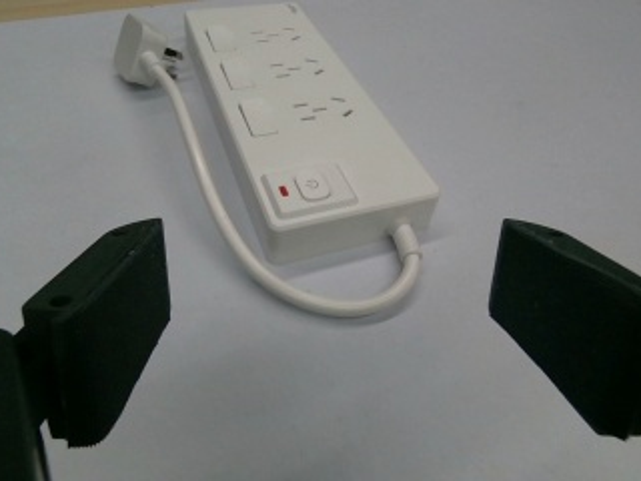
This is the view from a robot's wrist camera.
the depth at the power strip seen at x=309, y=129? 0.229 m.
Between the power strip seen at x=309, y=129 and the point at x=627, y=395, what's the distance? 0.186 m.
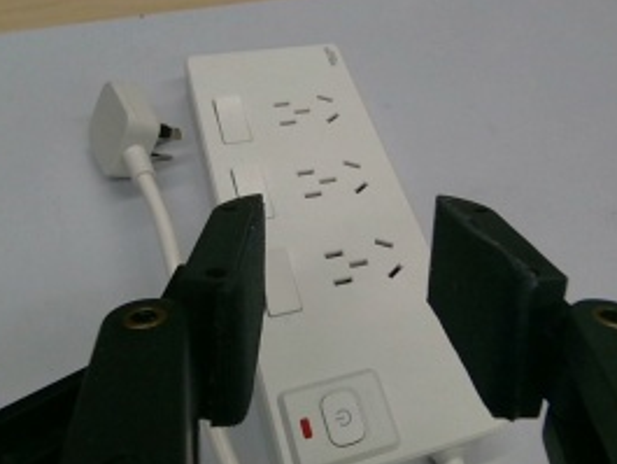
the depth at the strip seen at x=345, y=222? 0.223 m.
Between the strip seen at x=345, y=222 and the plug seen at x=122, y=129, what's the distance? 0.108 m.
